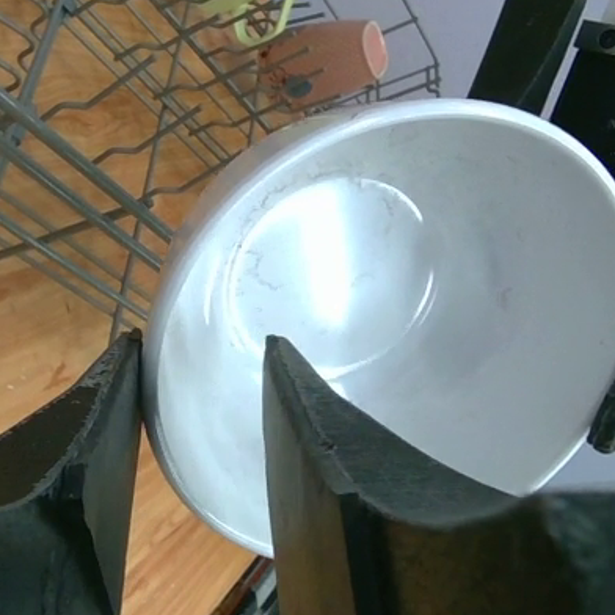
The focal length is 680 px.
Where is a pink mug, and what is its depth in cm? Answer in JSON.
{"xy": [323, 58], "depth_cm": 61.3}
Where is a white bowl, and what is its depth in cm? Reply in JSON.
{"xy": [411, 239], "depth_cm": 17.4}
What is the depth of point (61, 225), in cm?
45.2
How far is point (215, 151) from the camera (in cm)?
60.4
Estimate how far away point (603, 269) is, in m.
0.150
